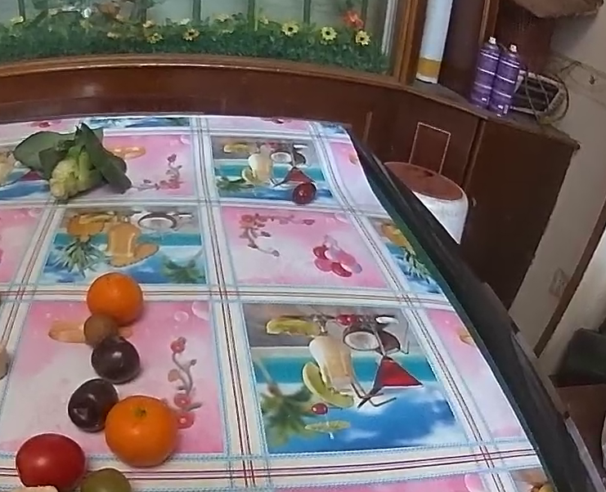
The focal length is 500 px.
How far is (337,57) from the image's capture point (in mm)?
1388

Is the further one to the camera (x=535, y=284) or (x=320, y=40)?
(x=535, y=284)

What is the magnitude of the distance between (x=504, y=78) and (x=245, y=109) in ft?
2.470

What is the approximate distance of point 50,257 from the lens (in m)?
0.353

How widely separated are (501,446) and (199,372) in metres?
0.192

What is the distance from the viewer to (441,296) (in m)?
0.408

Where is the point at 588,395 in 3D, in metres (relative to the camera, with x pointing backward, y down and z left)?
(-1.015, 0.294, -0.692)

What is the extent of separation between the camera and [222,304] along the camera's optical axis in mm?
338

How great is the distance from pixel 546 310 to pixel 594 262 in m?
0.446

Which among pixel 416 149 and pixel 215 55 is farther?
pixel 416 149

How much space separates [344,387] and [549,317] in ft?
4.864

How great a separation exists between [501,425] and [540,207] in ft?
4.736

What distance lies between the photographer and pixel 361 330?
1.131ft

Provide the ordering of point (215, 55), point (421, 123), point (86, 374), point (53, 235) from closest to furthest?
1. point (86, 374)
2. point (53, 235)
3. point (215, 55)
4. point (421, 123)

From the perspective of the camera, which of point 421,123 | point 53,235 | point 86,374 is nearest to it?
point 86,374

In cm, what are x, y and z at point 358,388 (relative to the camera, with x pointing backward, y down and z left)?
(-29.5, 8.4, -3.5)

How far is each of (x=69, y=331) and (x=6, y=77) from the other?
3.743ft

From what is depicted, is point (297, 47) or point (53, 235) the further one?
point (297, 47)

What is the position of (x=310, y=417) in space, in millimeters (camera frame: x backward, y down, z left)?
(-268, 94, -6)

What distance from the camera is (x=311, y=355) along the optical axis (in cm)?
31.3

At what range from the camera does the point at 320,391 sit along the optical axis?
287 mm

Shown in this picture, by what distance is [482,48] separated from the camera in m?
1.381

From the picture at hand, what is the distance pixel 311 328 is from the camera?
1.105 ft
